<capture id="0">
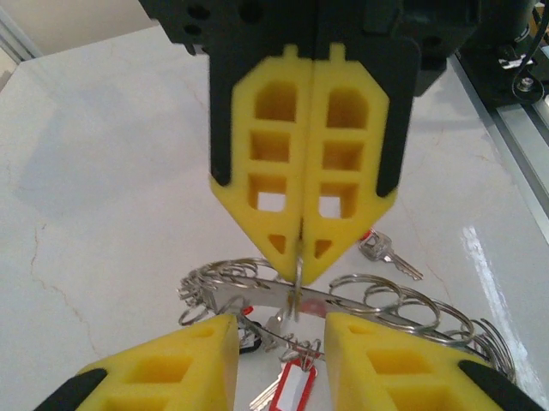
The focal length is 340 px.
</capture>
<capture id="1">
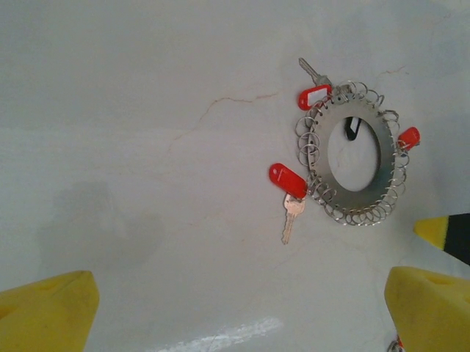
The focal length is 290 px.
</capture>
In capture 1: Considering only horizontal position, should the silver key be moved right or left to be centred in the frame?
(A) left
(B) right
A
